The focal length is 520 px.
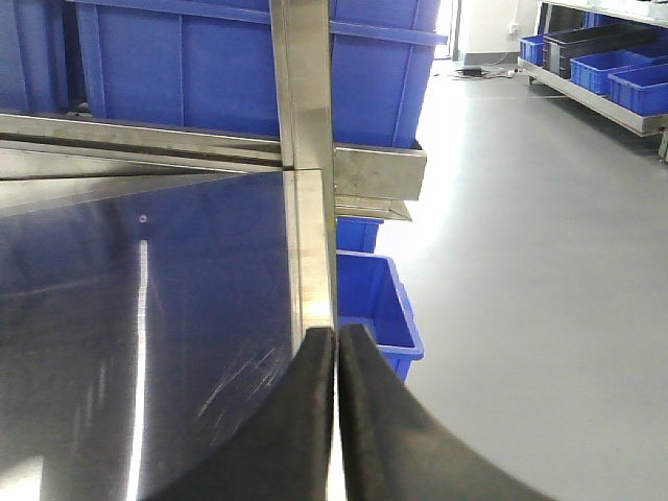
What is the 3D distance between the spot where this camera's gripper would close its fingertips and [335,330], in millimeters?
257

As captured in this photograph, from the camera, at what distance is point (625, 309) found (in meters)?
1.685

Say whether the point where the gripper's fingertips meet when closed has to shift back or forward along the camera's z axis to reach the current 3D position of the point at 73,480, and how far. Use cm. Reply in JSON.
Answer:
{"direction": "forward", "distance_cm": 14.1}

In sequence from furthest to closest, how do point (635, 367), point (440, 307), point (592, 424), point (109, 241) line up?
point (440, 307)
point (635, 367)
point (592, 424)
point (109, 241)

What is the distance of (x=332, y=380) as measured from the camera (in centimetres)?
9.5

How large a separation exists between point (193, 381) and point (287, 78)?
0.388 metres

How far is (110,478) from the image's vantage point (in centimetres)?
26.2

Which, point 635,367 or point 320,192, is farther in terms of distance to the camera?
point 635,367

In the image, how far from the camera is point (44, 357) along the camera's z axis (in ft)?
1.129

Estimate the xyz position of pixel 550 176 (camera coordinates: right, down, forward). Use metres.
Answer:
(1.119, -0.294, 2.694)

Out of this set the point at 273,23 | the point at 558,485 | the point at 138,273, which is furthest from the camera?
the point at 558,485

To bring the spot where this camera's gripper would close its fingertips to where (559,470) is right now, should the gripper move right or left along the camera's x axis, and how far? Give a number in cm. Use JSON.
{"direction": "right", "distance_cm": 49.9}

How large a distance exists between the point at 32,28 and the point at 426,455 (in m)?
0.750

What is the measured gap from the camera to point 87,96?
0.698 metres

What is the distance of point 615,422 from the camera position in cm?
127.8

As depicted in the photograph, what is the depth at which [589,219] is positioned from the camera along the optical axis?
2.260 meters

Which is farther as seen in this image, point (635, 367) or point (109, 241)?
point (635, 367)

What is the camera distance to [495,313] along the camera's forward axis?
1.676 metres

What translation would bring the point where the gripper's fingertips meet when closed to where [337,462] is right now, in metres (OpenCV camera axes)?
(0.001, 0.074, 0.115)

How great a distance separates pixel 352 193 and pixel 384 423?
0.663 m

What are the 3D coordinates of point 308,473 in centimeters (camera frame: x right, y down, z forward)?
(-0.3, 2.9, 6.3)

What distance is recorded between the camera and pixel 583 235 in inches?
84.14

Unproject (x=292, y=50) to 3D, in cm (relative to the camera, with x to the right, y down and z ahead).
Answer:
(-4.6, -20.6, 58.2)

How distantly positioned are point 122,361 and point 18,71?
0.513m

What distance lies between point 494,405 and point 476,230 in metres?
0.994

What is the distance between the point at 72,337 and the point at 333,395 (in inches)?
12.76

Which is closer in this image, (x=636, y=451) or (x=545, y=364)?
(x=636, y=451)
